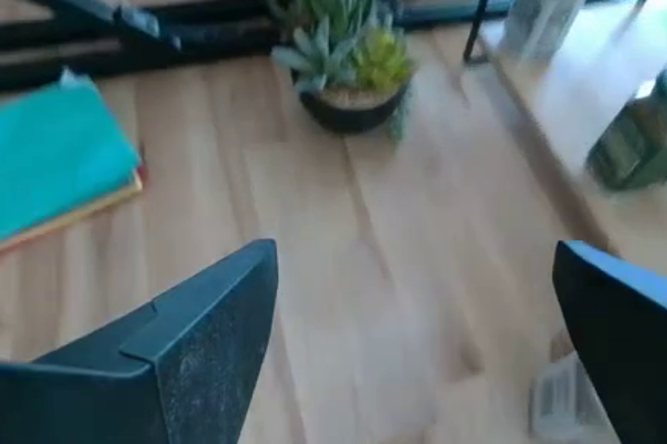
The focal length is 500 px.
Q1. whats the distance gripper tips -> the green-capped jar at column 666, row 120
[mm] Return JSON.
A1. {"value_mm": 278}

